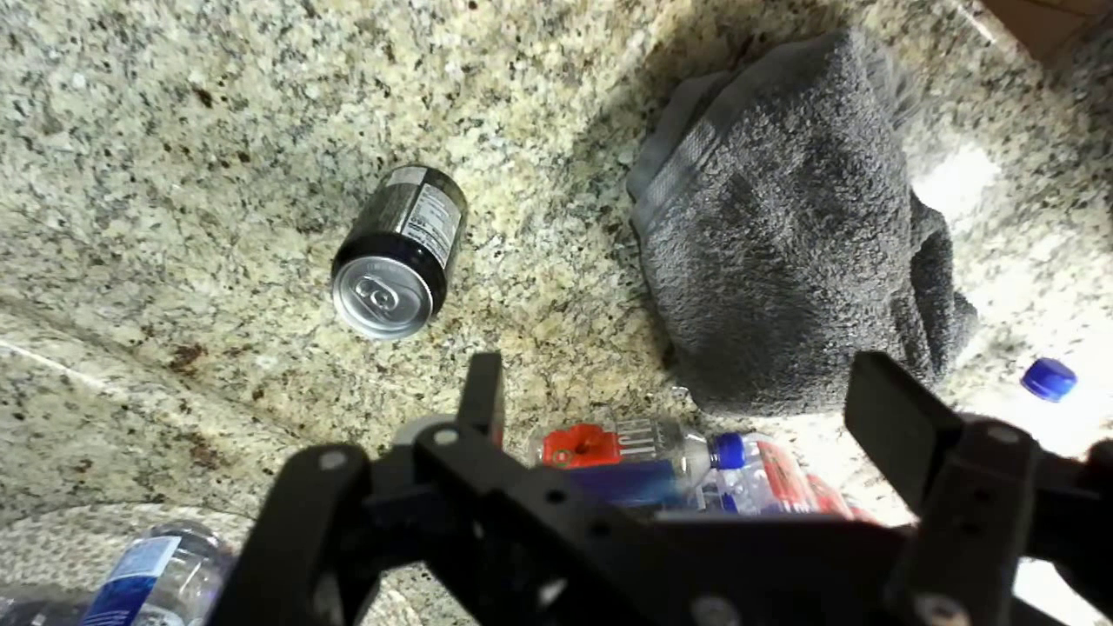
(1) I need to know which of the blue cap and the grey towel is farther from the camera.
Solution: the blue cap
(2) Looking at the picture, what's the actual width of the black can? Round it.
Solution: about 6 cm
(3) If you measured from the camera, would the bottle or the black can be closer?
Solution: the black can
